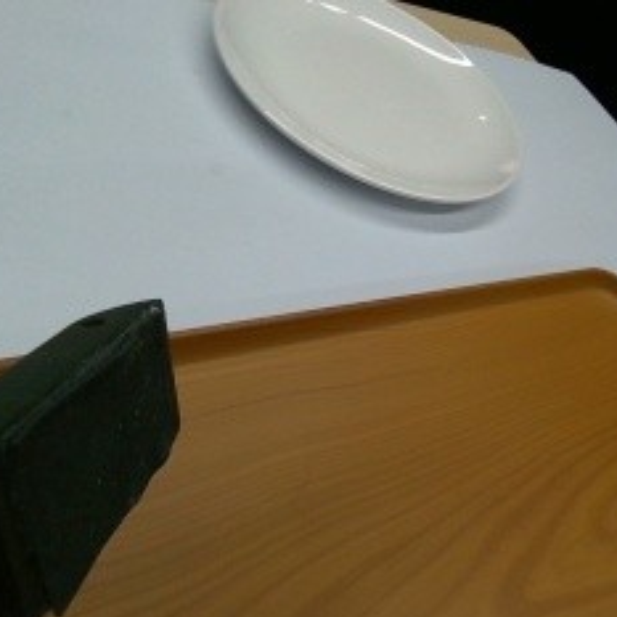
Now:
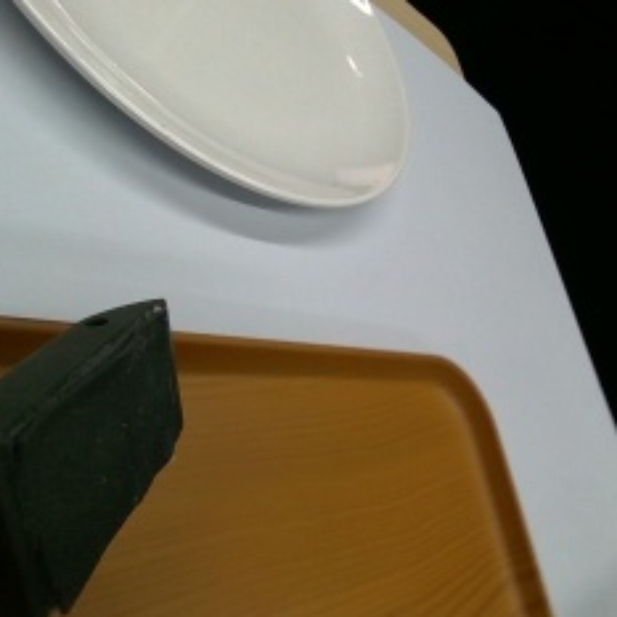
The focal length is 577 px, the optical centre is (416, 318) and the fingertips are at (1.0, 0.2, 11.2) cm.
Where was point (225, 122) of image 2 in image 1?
[402, 170]
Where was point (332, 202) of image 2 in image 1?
[481, 196]
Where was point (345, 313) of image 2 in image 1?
[517, 261]
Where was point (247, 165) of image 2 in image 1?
[417, 186]
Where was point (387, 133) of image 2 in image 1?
[505, 142]
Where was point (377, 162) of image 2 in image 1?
[503, 161]
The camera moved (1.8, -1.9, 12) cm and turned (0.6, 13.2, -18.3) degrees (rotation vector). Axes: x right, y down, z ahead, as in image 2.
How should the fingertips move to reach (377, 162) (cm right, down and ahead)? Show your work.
Match in image 1: (503, 161)
Lens distortion: small
Corrected for the turn = (503, 161) rotated by (-0.6, -13.2, 18.3) degrees = (415, 184)
Shift in x = 415 - 377 = 38 px
Pixels from centre = 415 - 416 = -1 px
Depth = (focal length * move right - pixels from centre * move ahead) / shift = (577 * 1.8 - (-1) * 12) / 38 = (1038.6 - (-12)) / 38 = 1050.6 / 38 = 27.6 cm
Right of the camera = (x - centre x) * depth / focal length = (377 - 416) * 27.6 / 577 = -1.9 cm
Down from the camera = (y - centre y) * depth / focal length = (162 - 318) * 27.6 / 577 = -7.5 cm
From the fingertips = (right, down, depth) - fingertips = (-1.9, -7.5, 27.6) - (1.0, 0.2, 11.2) = (-2.9, -7.7, 16.4) cm
If I closed now, would that point be between the fingertips? no
